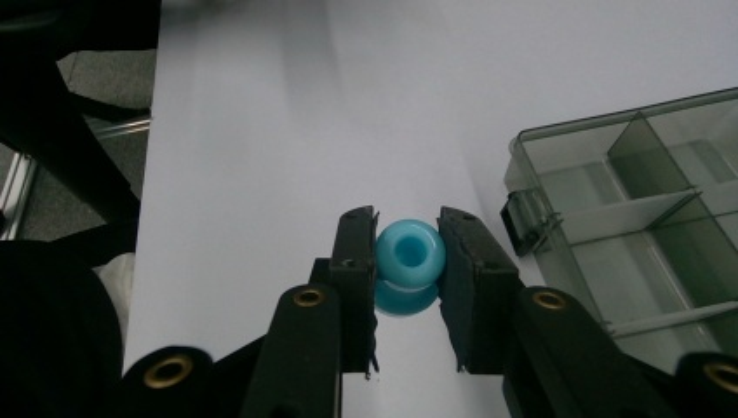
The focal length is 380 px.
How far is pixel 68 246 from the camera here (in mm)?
456

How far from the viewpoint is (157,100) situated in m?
0.291

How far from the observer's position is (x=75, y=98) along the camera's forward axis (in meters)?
1.190

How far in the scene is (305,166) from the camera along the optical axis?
245 millimetres

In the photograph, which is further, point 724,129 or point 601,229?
point 724,129

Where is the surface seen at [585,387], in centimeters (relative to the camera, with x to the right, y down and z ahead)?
(2.9, 2.3, 4.9)

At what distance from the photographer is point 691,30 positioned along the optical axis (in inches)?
10.23

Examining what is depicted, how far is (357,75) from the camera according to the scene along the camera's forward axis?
277 millimetres

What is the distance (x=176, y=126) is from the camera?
275 mm

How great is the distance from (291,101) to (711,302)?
263 mm

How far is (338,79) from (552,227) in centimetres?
18.3

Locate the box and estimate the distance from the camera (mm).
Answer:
(636, 227), 194 mm

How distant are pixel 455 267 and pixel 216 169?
212 millimetres

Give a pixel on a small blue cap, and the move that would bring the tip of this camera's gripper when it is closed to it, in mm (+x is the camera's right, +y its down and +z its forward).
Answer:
[409,255], offset (1, 2, -22)

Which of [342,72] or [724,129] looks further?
[342,72]

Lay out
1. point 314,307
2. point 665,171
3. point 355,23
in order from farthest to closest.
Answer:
point 355,23 > point 665,171 > point 314,307

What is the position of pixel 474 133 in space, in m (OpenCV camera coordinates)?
(0.069, -0.049, 0.242)

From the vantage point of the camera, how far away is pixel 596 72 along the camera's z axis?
0.253m

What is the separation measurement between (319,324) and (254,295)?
16.0 centimetres
